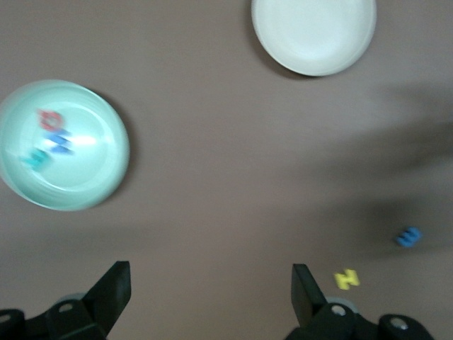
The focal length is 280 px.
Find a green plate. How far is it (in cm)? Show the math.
Location: (65, 143)
Opposite edges: (64, 81), (64, 210)
Size in pixels = 210 - 81 = 129 px
Actual size: about 20.1 cm
Depth = focal length * actual size / size in pixels = 280 * 20.1 / 129 = 43.6 cm
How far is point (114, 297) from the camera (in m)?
0.131
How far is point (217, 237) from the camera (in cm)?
48.1
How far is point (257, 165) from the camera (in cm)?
47.7
